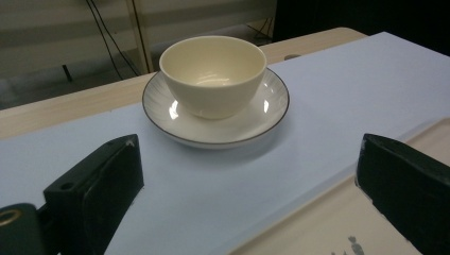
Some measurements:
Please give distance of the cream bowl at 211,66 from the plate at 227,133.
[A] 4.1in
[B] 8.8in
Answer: [A]
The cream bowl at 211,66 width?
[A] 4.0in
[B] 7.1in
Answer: [A]
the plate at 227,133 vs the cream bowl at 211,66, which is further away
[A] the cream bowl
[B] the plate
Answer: [A]
